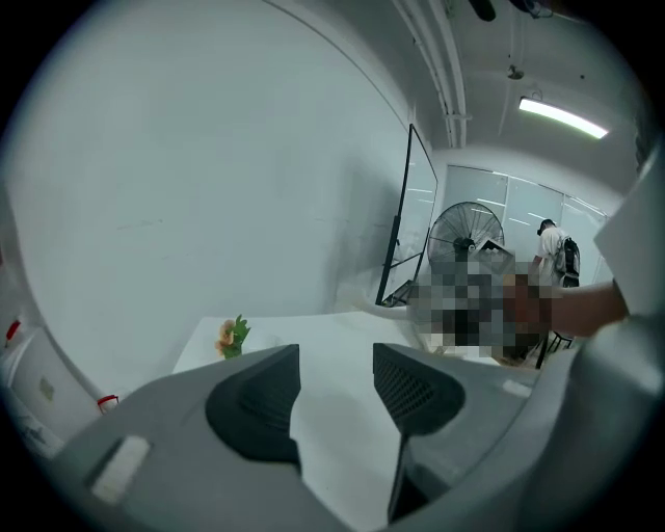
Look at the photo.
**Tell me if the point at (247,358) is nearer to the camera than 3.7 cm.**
no

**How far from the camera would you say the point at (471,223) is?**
approximately 104.4 cm

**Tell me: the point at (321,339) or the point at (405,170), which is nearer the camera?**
the point at (321,339)

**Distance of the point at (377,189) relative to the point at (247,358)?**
approximately 131.5 cm

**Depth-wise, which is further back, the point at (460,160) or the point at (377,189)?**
the point at (460,160)

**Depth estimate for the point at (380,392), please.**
approximately 8.0 cm

